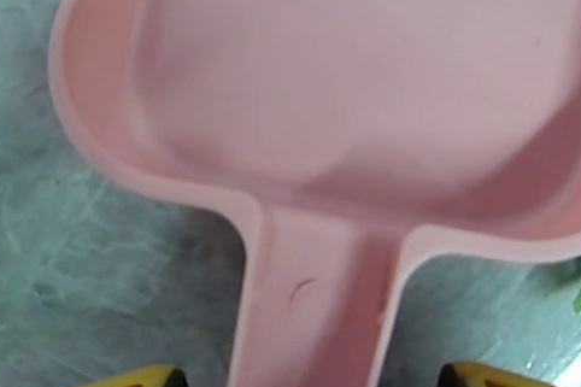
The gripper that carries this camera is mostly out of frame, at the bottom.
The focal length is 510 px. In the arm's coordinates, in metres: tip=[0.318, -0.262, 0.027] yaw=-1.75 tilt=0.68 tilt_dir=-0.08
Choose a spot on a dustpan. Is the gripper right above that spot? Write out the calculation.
Dustpan: at (376, 36)
Where the gripper would land: (328, 385)
Gap right in the picture ≈ 0.011 m
Gap up in the picture ≈ 0.078 m
Picture right, in the arm's axes = (cos(yaw), sin(yaw)) = (cos(-1.75), sin(-1.75)) = (-0.178, -0.984)
Picture up, in the arm's axes = (-sin(yaw), cos(yaw)) = (0.984, -0.178)
Move = gap right × picture right + gap up × picture up = 0.011 × (-0.178, -0.984) + 0.078 × (0.984, -0.178) = (0.075, -0.025) m
Goal = tip + move = (0.318, -0.262) + (0.075, -0.025) = (0.393, -0.287) m
Distance to move = √(0.075² + (-0.025)²) = 0.079 m
Lined up (within 0.02 m)? 0.079 ≥ 0.02, so no
